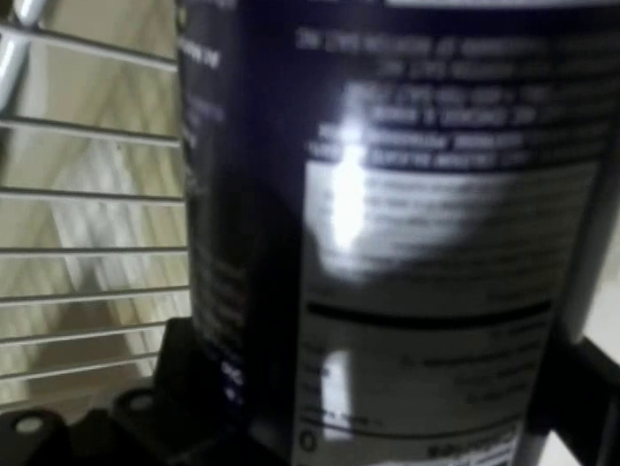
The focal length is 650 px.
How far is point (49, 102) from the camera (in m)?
0.725
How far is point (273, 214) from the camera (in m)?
0.099
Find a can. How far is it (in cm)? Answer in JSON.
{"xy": [419, 72], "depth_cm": 8.3}
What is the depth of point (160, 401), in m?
0.116
